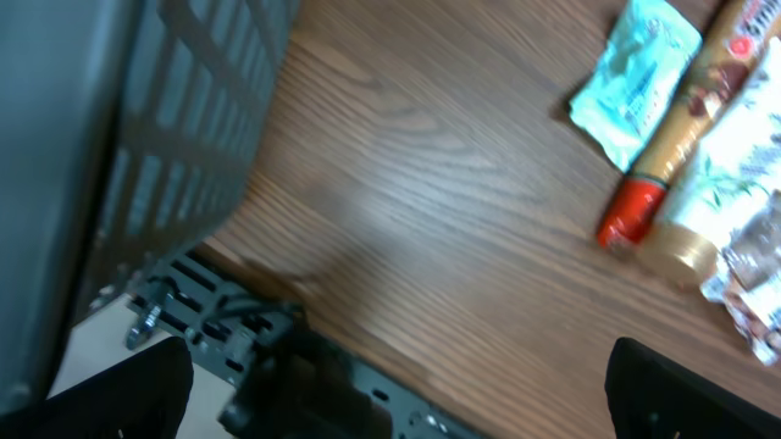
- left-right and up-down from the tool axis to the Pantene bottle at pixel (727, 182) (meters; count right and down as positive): (0.256, 0.033)
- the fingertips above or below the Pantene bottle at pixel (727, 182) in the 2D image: below
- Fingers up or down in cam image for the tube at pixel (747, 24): up
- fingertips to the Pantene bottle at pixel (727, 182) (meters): 0.333
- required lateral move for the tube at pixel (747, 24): right
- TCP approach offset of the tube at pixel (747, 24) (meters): 0.299
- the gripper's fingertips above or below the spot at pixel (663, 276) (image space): below
